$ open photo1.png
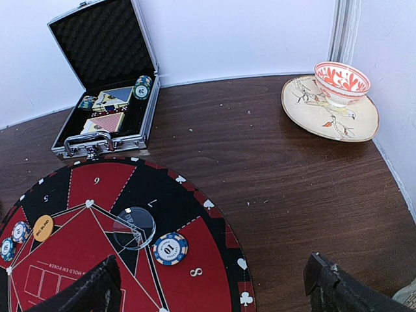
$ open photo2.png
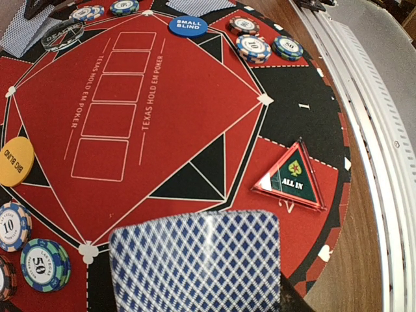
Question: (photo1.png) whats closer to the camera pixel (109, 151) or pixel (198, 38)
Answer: Going with pixel (109, 151).

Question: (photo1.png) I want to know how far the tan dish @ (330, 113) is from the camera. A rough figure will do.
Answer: About 36 cm from the camera.

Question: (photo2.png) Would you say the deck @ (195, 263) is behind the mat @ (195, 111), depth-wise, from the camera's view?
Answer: nope

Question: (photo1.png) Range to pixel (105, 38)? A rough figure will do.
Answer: Pixel (105, 38) sits about 39 cm away.

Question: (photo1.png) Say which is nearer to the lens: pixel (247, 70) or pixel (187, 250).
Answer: Pixel (187, 250) is nearer.

